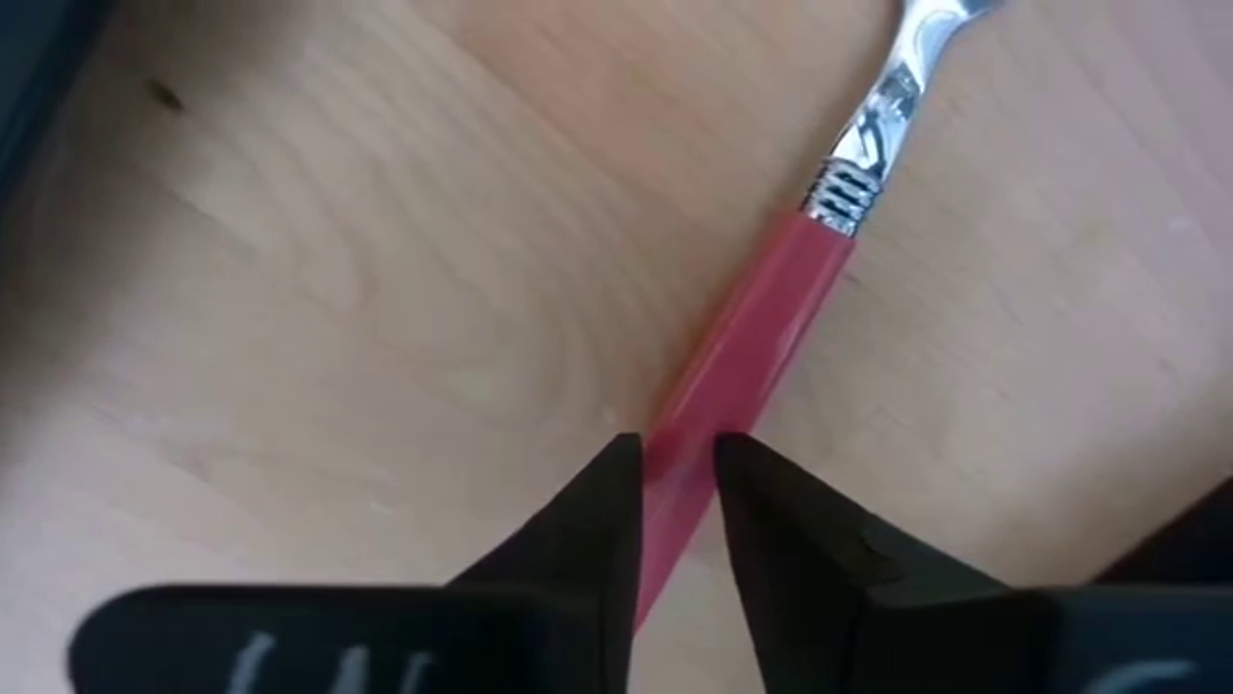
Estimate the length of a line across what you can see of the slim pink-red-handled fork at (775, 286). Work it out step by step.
Actual span: about 1.2 cm
Edges: (748, 271), (816, 311)
Span in the image = sqrt((816 - 748)^2 + (311 - 271)^2) = 79 px
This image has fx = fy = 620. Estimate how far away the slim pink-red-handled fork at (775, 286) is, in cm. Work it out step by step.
Depth = focal length * actual span / span in the image = 620 * 1.2 / 79 = 9.4 cm
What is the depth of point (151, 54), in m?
0.09
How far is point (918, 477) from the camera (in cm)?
11.3
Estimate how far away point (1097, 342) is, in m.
0.10
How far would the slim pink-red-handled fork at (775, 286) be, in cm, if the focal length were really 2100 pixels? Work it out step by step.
Depth = focal length * actual span / span in the image = 2100 * 1.2 / 79 = 31.9 cm
